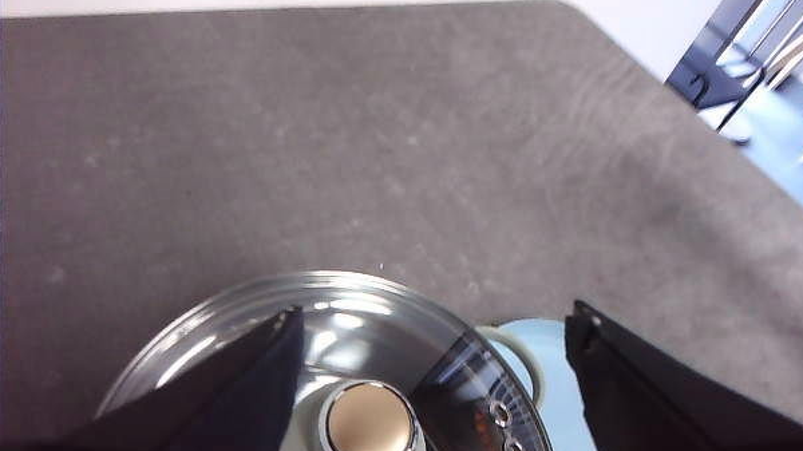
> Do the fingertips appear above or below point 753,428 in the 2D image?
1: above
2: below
1
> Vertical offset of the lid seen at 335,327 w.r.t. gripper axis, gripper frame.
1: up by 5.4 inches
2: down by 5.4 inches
2
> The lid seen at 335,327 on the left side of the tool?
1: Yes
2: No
1
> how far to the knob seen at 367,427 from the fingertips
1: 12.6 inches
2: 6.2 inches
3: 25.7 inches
2
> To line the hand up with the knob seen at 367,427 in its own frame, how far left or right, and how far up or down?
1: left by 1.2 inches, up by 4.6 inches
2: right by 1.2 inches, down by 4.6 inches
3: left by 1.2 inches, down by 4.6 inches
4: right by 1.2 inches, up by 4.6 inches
3
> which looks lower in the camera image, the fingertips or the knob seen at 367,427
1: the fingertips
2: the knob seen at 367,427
2
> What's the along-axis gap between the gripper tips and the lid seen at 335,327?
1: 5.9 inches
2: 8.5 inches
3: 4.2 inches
2
